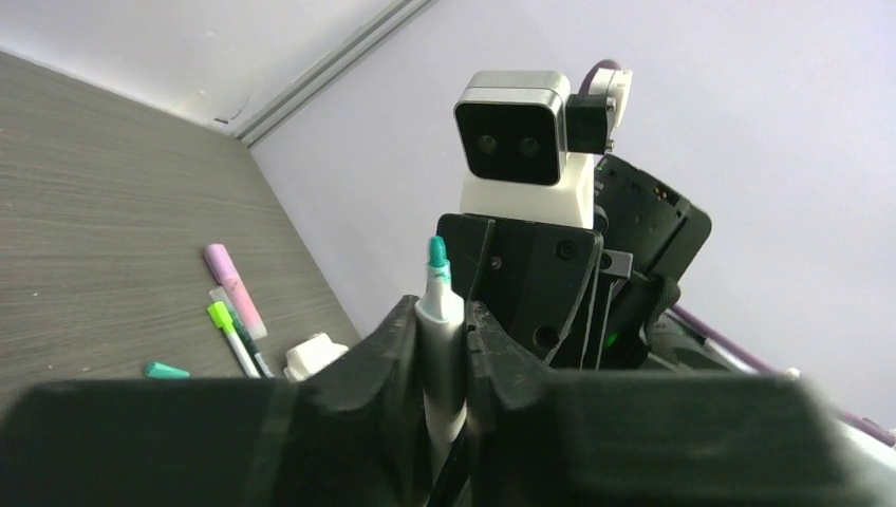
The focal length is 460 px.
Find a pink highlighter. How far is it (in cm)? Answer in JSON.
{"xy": [219, 261], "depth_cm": 49.6}
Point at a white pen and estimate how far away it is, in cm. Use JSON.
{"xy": [440, 305], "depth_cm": 11.2}
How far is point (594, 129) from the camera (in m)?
0.175
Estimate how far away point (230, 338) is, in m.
0.456
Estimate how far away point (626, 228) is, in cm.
23.4
